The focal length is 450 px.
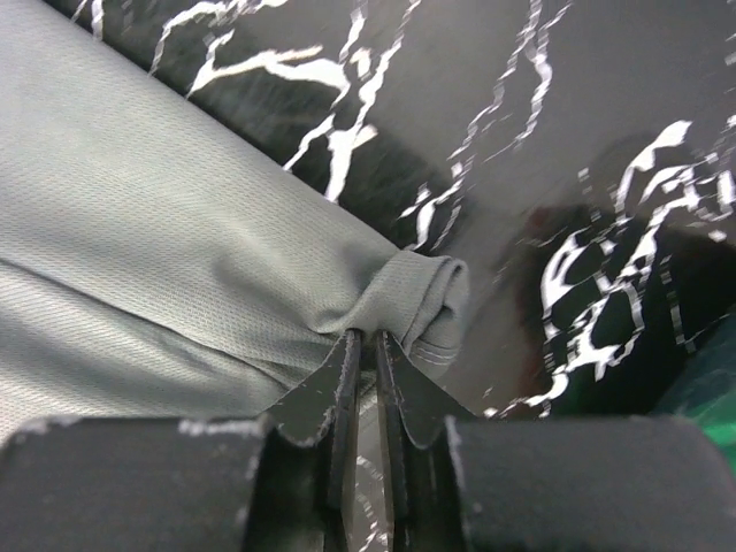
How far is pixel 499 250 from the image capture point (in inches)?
6.11

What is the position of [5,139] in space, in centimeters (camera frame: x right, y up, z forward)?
(-9.9, 3.8, 12.0)

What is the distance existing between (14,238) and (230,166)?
0.211ft

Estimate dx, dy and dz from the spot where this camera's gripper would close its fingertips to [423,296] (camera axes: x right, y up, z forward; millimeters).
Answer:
(18, 14, -4)

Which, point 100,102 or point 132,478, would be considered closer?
point 132,478

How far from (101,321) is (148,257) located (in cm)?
2.4

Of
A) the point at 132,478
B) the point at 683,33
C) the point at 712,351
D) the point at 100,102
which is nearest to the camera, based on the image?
the point at 132,478

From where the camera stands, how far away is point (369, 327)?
0.15 meters

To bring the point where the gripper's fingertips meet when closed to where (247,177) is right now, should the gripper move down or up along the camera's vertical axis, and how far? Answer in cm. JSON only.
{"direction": "up", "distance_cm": 4.9}

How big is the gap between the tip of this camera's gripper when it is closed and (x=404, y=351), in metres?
0.03

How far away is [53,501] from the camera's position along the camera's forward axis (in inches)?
1.19

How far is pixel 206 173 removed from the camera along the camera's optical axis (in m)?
0.13

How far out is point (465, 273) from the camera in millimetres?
149

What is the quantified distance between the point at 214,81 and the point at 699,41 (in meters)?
0.16

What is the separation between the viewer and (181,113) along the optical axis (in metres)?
0.12

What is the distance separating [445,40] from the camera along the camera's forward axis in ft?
0.44

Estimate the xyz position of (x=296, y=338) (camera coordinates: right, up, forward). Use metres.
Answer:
(-0.025, -0.019, 0.147)

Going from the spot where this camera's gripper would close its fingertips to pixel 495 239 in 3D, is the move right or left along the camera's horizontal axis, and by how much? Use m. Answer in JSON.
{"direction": "right", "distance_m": 0.044}

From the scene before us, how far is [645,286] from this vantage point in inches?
6.67

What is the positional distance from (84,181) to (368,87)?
0.283 feet

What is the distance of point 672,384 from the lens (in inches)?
6.85

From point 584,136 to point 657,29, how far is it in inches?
1.56

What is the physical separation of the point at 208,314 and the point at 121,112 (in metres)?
0.06

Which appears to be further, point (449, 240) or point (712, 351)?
point (712, 351)

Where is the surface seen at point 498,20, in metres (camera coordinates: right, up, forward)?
(0.038, 0.079, 0.135)

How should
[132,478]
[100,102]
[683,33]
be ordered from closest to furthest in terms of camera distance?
[132,478]
[100,102]
[683,33]
